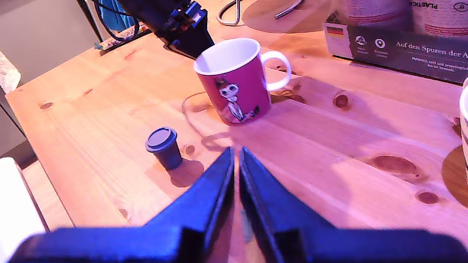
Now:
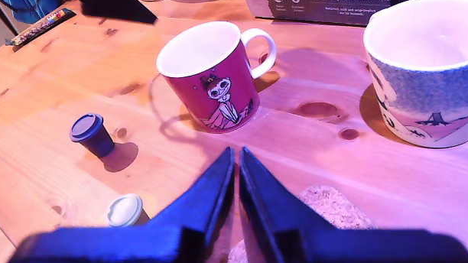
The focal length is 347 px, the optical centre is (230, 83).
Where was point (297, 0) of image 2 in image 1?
[381, 45]
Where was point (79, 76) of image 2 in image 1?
[155, 88]
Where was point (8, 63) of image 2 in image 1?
[94, 66]
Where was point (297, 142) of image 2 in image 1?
[368, 195]
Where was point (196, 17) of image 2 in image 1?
[271, 46]
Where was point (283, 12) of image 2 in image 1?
[364, 55]
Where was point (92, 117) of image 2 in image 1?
[168, 131]
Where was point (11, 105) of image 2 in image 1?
[93, 105]
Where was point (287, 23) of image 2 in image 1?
[367, 66]
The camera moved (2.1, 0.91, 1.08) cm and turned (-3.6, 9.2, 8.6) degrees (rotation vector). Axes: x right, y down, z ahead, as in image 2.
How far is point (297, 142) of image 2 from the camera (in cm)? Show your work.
Same point in image 1: (368, 195)
Lens distortion: small
Corrected for the turn = (368, 195) rotated by (3.6, -9.2, -8.6) degrees = (318, 150)
Parallax in x = 318 − 297 = 21 px
Pixels from centre = 318 − 230 = 88 px
Depth = (focal length × move right − pixels from centre × move ahead) / parallax = (347 × 2.1 − 88 × 1.08) / 21 = (728.7 − 95.04) / 21 = 633.66 / 21 = 30.2 cm
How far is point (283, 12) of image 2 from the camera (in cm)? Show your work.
Same point in image 1: (364, 55)
Lens distortion: small
Corrected for the turn = (364, 55) rotated by (3.6, -9.2, -8.6) degrees = (297, 20)
Parallax in x = 297 − 283 = 14 px
Pixels from centre = 297 − 230 = 67 px
Depth = (focal length × move right − pixels from centre × move ahead) / parallax = (347 × 2.1 − 67 × 1.08) / 14 = (728.7 − 72.36) / 14 = 656.34 / 14 = 46.9 cm
